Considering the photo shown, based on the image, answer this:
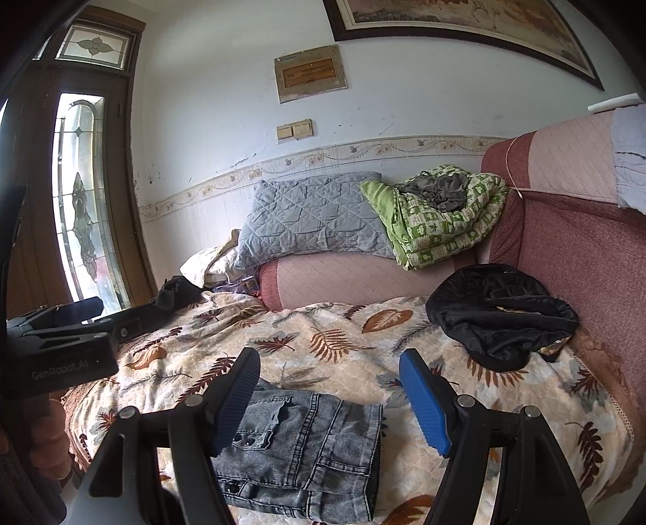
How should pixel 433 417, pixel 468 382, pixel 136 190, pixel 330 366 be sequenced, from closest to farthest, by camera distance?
pixel 433 417
pixel 468 382
pixel 330 366
pixel 136 190

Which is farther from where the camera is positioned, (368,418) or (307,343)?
(307,343)

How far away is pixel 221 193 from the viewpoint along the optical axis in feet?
3.712

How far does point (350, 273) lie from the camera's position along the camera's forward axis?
83.5 centimetres

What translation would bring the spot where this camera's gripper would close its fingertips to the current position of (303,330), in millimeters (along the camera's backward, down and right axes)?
(-559, 93, -68)

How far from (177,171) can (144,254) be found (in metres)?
0.542

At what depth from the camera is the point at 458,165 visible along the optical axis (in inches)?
35.45

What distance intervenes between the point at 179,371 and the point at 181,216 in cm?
103.0

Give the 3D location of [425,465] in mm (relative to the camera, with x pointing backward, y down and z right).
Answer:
(-250, 243, 132)

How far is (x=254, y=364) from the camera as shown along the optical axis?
0.109 meters

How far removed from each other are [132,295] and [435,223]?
5.068ft

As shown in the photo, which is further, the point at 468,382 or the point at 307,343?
the point at 307,343

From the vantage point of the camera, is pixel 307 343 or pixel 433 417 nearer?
pixel 433 417

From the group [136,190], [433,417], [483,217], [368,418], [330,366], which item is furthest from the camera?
[136,190]

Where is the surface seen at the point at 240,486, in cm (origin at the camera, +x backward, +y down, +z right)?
(-21.6, 24.9, -10.7)

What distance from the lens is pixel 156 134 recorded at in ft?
3.465

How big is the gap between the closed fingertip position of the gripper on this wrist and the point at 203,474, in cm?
9.2

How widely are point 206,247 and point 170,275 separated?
0.381m

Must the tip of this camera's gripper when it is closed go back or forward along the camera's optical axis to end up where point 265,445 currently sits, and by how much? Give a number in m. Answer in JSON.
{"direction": "forward", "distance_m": 0.144}

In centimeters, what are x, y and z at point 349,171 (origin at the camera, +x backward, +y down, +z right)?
(-100.5, -49.6, 9.4)

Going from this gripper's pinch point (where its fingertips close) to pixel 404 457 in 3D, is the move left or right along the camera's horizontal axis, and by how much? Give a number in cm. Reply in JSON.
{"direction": "right", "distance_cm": 10.6}

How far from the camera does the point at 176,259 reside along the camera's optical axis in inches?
51.56

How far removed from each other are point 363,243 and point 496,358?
53.7cm

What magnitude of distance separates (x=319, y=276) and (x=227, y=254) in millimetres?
416

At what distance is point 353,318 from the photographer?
715 mm

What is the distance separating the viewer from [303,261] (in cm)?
87.5

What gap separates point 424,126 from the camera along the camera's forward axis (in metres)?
0.873
